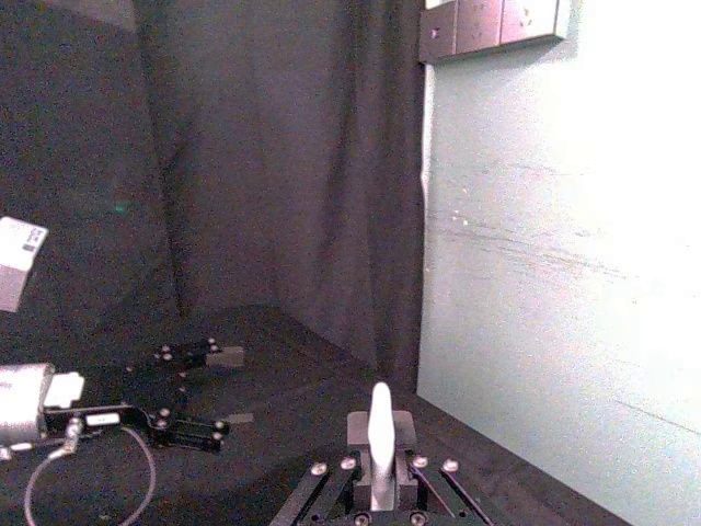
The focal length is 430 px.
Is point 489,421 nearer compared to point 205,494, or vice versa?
point 205,494

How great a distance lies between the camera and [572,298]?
2.233 feet

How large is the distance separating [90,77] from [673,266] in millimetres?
871

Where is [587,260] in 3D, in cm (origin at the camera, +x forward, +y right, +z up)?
(65.4, 36.3, 0.5)

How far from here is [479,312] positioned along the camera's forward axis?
0.826 metres

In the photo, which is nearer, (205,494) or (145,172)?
(205,494)

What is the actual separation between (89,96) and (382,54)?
49.9 centimetres

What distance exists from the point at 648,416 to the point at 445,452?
371mm

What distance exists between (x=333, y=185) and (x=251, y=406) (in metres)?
0.464

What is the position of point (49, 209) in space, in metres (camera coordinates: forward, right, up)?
(0.669, -0.469, 0.084)

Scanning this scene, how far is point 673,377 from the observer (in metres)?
0.587

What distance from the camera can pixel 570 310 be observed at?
687 millimetres

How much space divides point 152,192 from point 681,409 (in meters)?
0.863

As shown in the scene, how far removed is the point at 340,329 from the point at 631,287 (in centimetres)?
54.2

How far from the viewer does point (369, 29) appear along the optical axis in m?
0.780

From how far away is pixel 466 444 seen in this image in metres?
0.463

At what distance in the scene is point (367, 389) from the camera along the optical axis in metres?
0.571

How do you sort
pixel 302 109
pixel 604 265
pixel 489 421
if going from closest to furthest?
pixel 604 265, pixel 302 109, pixel 489 421

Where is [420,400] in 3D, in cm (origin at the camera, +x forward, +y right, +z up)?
(54.5, 8.9, -17.3)

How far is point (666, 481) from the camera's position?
2.011 feet

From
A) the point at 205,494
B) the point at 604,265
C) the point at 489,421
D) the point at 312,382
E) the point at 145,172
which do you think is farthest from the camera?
the point at 489,421

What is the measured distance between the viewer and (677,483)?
60.3 centimetres

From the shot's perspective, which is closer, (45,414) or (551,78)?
(45,414)
